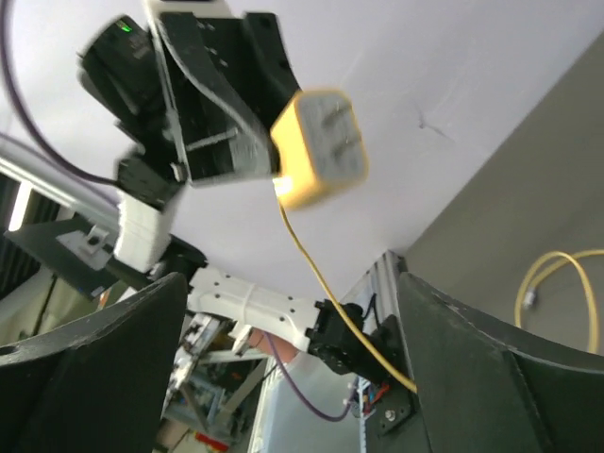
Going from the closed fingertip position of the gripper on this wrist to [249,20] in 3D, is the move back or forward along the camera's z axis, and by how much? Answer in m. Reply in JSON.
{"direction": "forward", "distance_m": 0.080}

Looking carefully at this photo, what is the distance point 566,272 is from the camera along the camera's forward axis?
1.277ft

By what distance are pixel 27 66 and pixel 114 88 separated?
2.132ft

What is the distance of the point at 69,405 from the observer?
72mm

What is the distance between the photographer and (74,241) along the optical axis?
858 mm

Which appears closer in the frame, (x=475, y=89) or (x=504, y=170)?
(x=504, y=170)

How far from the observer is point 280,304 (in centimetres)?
53.9

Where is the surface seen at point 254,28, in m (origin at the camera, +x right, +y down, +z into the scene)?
(-0.030, -0.126, 0.229)

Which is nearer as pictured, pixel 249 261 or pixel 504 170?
pixel 504 170

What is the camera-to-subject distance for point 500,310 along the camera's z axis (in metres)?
0.44

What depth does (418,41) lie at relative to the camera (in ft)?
2.10

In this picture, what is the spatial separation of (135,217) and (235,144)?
283 mm

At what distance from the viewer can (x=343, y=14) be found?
63.7 cm

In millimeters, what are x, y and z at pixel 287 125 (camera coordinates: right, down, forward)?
(-6, -44, 154)

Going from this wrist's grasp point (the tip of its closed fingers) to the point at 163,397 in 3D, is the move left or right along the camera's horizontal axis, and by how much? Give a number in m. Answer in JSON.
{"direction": "left", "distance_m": 0.042}

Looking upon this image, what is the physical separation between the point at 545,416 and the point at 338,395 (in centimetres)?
68.5

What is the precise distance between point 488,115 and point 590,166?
0.28m

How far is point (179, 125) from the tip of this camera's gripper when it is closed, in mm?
126

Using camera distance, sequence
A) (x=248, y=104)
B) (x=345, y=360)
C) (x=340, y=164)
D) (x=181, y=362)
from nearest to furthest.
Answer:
(x=340, y=164) → (x=248, y=104) → (x=345, y=360) → (x=181, y=362)

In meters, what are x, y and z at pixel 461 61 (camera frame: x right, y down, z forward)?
(0.283, -0.297, 0.647)

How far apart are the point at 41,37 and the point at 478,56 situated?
2.694 ft

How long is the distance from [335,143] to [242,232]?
72.9 centimetres

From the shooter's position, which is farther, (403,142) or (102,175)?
(102,175)

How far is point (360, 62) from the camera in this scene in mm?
669

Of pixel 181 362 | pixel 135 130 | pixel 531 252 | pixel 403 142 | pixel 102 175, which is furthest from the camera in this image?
pixel 102 175

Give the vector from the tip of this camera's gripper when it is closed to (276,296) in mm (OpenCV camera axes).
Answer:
(-33, 79, 398)

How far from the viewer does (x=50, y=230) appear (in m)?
0.84
